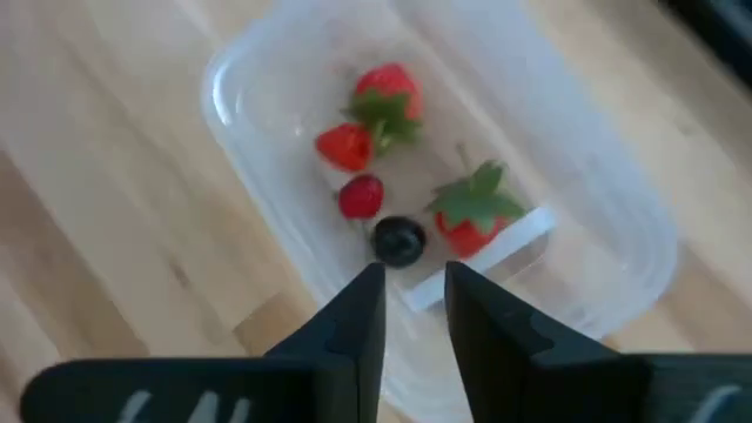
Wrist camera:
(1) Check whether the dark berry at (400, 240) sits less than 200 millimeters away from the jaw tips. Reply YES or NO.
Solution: YES
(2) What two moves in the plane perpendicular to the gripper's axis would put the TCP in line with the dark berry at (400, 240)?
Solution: 2 millimeters left, 22 millimeters down
